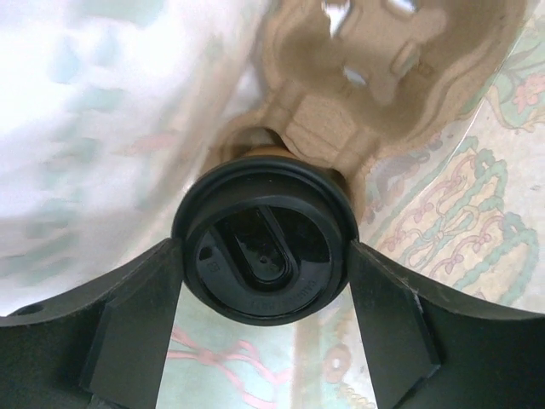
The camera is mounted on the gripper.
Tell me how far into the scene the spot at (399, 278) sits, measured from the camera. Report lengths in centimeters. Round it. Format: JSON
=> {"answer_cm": 10}
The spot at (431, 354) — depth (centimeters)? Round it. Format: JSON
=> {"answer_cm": 7}
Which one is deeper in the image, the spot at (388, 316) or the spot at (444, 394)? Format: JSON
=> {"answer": "spot at (388, 316)"}
